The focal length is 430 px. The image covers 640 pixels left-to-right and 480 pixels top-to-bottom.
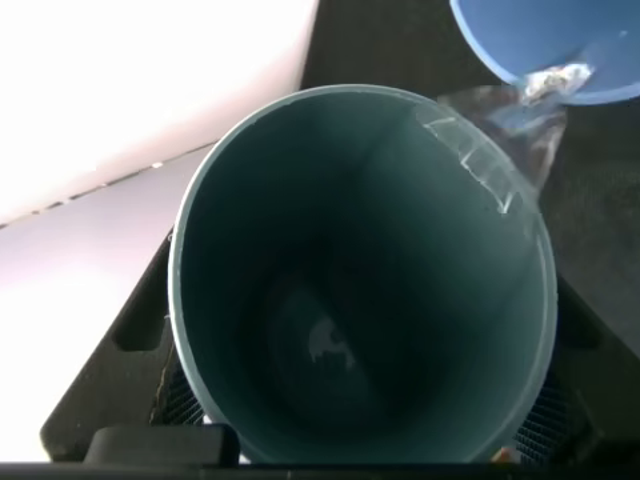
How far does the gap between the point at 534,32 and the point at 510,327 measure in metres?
0.096

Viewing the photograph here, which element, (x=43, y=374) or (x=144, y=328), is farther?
(x=43, y=374)

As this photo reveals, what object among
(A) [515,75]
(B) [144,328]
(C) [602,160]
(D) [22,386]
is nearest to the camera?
(B) [144,328]

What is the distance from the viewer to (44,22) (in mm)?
277

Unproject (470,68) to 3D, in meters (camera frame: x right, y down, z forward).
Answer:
(0.089, -0.103, 0.260)

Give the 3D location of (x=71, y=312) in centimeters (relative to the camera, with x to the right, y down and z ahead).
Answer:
(-25.8, 7.5, 43.3)

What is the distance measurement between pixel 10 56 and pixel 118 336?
305 millimetres

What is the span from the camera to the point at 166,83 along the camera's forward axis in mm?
377

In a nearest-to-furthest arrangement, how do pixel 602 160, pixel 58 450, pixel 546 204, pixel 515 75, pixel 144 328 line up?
pixel 58 450 → pixel 144 328 → pixel 515 75 → pixel 602 160 → pixel 546 204

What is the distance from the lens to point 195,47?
0.355 metres

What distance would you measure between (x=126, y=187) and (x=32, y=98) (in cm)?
16.2

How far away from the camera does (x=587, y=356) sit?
84mm

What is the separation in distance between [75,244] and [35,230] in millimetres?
45

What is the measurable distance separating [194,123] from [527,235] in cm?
42.2

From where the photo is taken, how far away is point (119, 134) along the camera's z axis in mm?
410

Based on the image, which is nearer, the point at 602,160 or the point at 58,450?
the point at 58,450

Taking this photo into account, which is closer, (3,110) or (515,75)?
(515,75)

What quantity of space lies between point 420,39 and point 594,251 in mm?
167

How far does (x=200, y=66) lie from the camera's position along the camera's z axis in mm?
377

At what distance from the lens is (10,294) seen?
42.8cm

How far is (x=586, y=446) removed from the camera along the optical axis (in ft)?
0.240

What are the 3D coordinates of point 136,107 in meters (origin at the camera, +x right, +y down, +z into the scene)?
(-0.169, -0.122, 0.386)

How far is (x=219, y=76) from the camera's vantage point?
401mm
